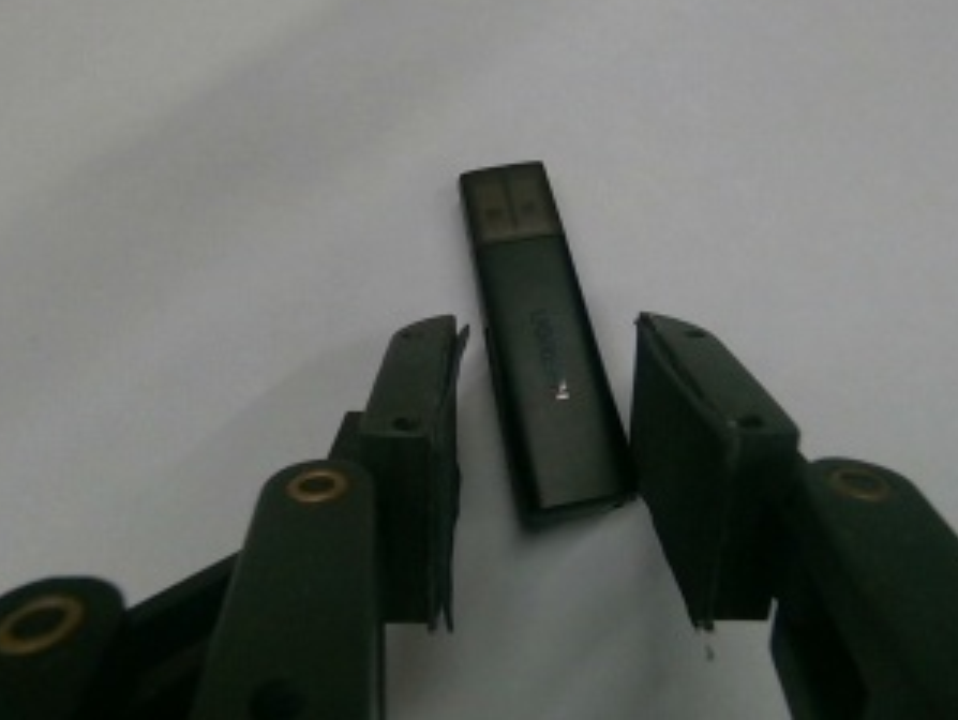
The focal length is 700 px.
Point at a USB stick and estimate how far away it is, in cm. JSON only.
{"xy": [541, 342], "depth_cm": 11.2}
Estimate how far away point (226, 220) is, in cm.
12.8
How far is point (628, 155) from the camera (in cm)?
13.5
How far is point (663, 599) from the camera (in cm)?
10.4
